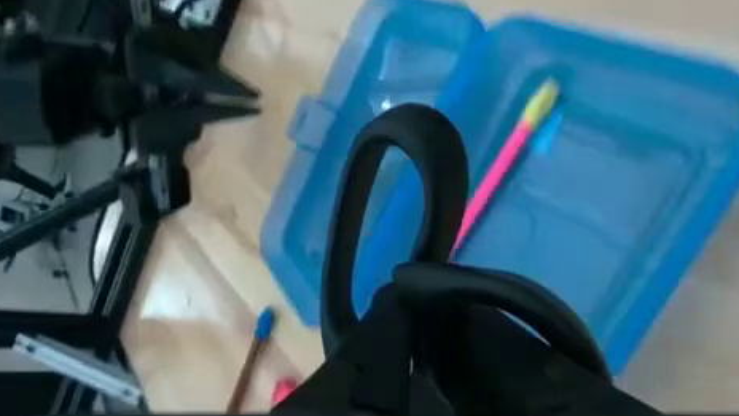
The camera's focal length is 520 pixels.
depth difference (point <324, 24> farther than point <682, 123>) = 21.8 cm
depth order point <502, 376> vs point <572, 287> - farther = Point <572, 287>
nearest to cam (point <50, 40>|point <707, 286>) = Point <707, 286>
